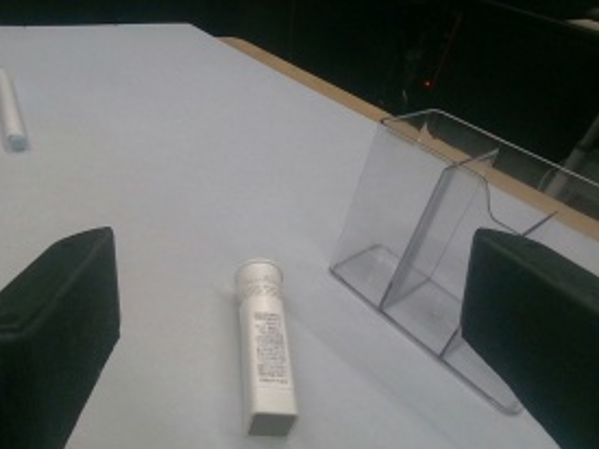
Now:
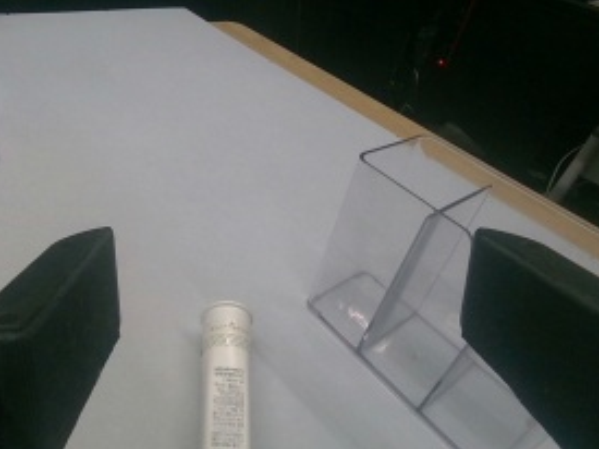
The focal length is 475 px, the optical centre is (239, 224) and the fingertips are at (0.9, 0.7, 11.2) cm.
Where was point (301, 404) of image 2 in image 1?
[331, 352]
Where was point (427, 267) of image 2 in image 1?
[437, 238]
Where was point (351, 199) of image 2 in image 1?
[366, 178]
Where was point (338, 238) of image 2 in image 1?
[354, 215]
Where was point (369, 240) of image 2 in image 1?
[382, 216]
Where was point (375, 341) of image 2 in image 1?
[394, 301]
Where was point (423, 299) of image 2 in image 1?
[435, 267]
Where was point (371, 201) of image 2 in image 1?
[384, 180]
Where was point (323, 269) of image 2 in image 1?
[341, 242]
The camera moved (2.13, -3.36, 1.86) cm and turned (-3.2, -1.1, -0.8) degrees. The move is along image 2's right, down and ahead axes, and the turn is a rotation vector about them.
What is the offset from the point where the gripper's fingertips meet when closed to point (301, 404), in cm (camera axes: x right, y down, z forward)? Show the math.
Match in image 1: (331, 352)
Lens distortion: small
Corrected for the turn = (331, 352) rotated by (3.2, 1.1, 0.8) degrees = (338, 326)
Parallax in y = 326 - 404 = -78 px
Pixels from centre = 326 - 224 = 102 px
Depth = (focal length * move down - pixels from centre * move ahead) / parallax = (475 * (-3.36) - 102 * 1.86) / (-78) = (-1596 - 189.72) / (-78) = -1785.72 / (-78) = 22.9 cm
Right of the camera = (x - centre x) * depth / focal length = (301 - 239) * 22.9 / 475 = 3.0 cm
Down from the camera = (y - centre y) * depth / focal length = (404 - 224) * 22.9 / 475 = 8.7 cm
From the fingertips = (right, down, depth) - fingertips = (3.0, 8.7, 22.9) - (0.9, 0.7, 11.2) = (2.1, 8.0, 11.7) cm
Between the fingers? no
